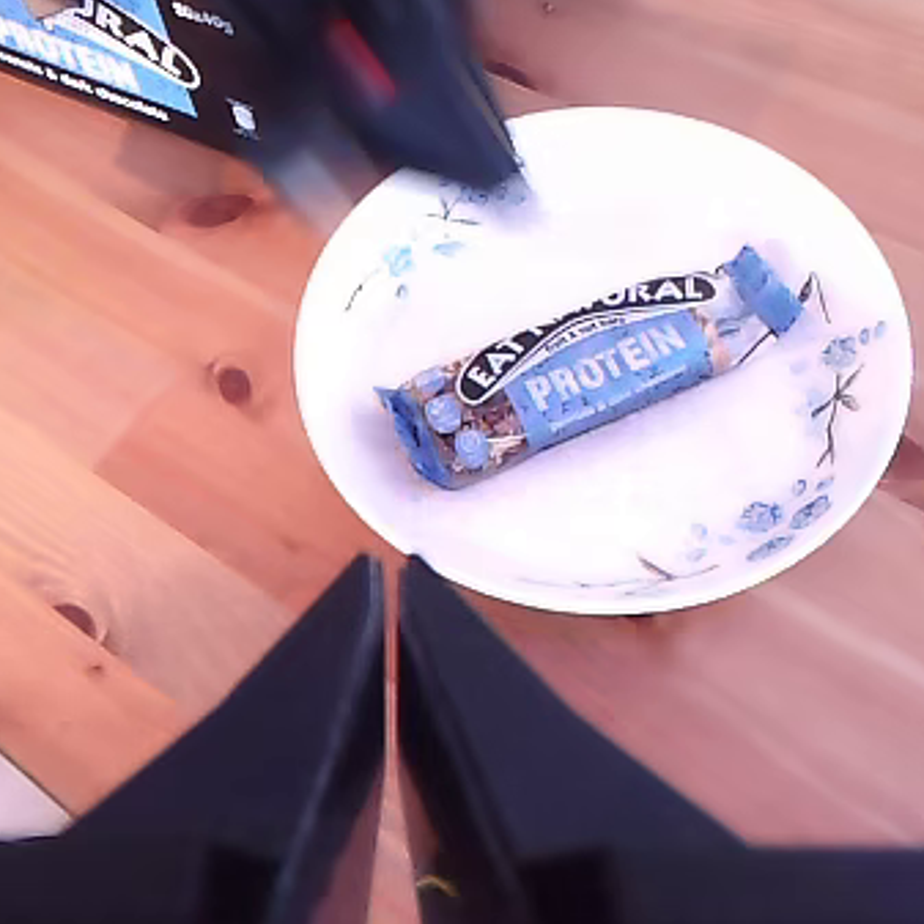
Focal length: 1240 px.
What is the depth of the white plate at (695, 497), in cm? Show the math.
Physical size ≈ 19.2 cm
Opposite edges: (339, 490), (874, 241)
Size in pixels = √((874 − 339)² + (490 − 241)²) = 590 px
Distance from the camera = focal length × physical size / size in pixels = 1240 × 19.2 / 590 = 40.4 cm
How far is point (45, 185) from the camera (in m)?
0.520
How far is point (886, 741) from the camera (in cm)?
35.5
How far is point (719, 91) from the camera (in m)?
0.499
